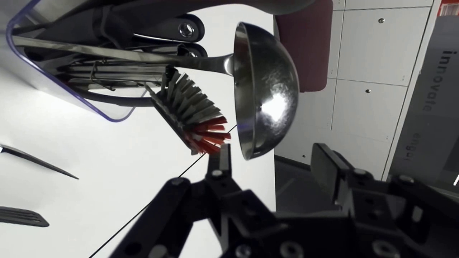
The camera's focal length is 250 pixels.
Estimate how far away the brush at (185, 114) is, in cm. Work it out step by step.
Actual size ≈ 3.8 cm
Endpoints: (171, 126), (207, 98)
Size in the image = √((207 − 171)² + (126 − 98)²) = 46 px
Depth = focal length × actual size ÷ size in the image = 250 × 3.8 ÷ 46 = 20.7 cm
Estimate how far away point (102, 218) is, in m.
0.413
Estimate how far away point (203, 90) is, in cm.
55.0
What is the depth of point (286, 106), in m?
0.137
